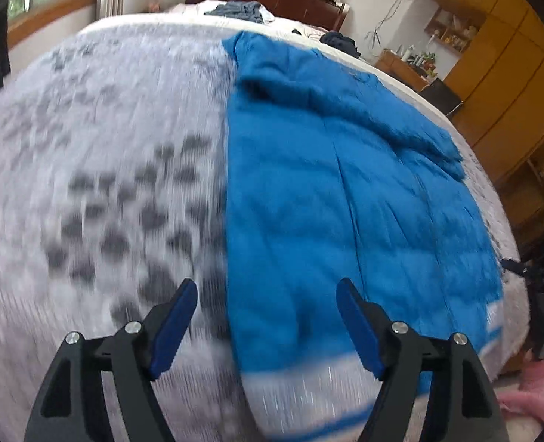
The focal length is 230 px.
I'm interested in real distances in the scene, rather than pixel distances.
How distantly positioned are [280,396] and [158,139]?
0.727 ft

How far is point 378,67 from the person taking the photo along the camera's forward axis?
232.3 cm

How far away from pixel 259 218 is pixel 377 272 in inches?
3.96

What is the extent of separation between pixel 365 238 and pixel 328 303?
65 millimetres

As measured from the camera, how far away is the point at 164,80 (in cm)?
23.4

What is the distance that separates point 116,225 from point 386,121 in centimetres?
33.2

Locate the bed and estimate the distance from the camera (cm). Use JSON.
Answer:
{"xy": [97, 167], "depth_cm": 14.8}

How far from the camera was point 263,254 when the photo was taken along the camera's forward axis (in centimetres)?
14.0

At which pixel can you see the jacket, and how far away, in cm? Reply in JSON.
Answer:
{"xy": [321, 203], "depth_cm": 17.2}

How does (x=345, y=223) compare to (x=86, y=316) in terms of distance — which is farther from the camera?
(x=345, y=223)

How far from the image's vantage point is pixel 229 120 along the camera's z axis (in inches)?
7.88

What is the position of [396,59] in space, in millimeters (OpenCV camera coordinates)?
(1548, -2012, 2009)

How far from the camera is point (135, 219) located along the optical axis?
0.144 metres

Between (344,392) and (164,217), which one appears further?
(164,217)

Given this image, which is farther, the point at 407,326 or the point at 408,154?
the point at 408,154

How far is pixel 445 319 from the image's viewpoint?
0.168m

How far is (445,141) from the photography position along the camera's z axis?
33.4 cm

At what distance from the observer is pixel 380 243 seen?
0.577 ft

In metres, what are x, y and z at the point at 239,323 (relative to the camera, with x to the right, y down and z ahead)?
(-0.018, 0.057, 0.118)
